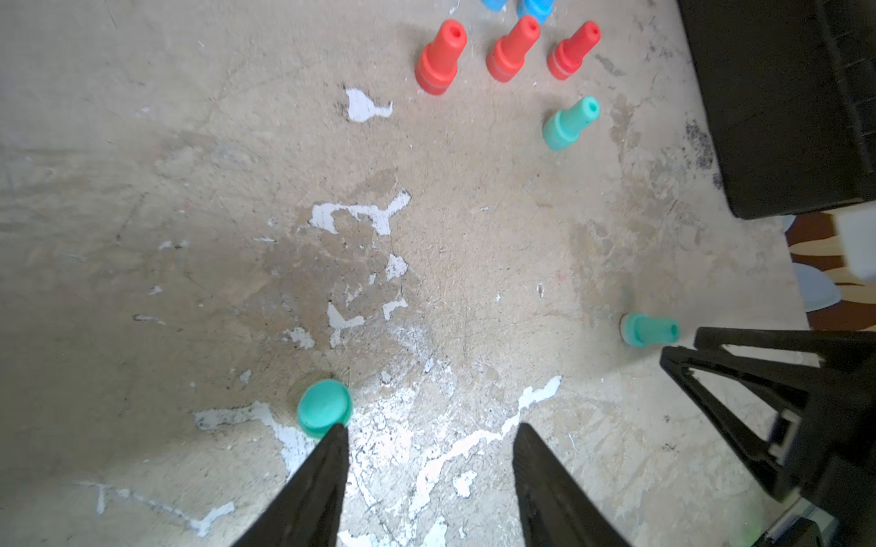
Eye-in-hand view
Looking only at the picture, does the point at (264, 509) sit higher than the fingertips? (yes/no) No.
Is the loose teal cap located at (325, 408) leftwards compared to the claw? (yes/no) Yes.
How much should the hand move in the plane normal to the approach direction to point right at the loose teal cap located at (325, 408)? Move 5.5 centimetres left and 4.0 centimetres down.
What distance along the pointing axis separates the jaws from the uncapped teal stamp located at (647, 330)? 12.9 centimetres more.
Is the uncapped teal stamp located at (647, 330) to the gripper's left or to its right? My answer: right.
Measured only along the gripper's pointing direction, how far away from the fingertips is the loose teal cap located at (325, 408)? Close to 4.6 centimetres.
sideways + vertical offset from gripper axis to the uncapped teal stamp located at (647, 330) Go 16.4 centimetres right and 5.8 centimetres down.
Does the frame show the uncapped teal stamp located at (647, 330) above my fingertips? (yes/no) Yes.
